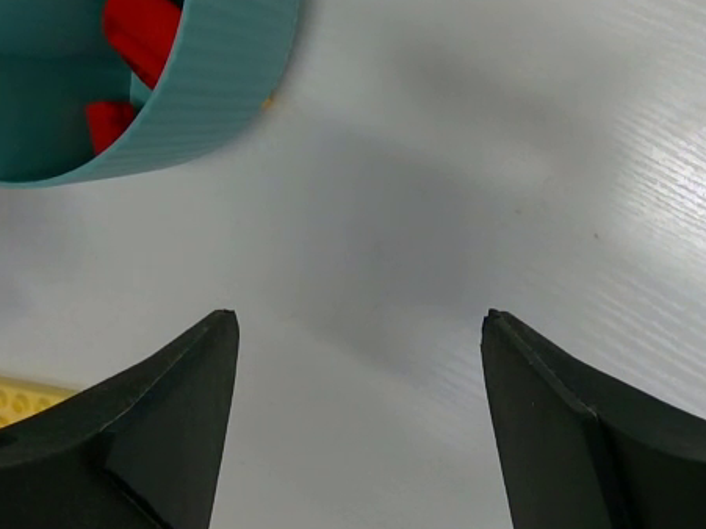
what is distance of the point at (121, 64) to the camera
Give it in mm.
244 mm, roughly.
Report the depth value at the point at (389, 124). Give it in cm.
Close to 25.1 cm.
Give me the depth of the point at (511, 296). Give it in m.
Roughly 0.249 m from the viewpoint.
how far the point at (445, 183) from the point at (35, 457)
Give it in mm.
Close to 203 mm.
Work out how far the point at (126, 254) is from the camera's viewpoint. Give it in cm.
31.0 cm.
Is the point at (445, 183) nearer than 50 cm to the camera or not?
Yes.
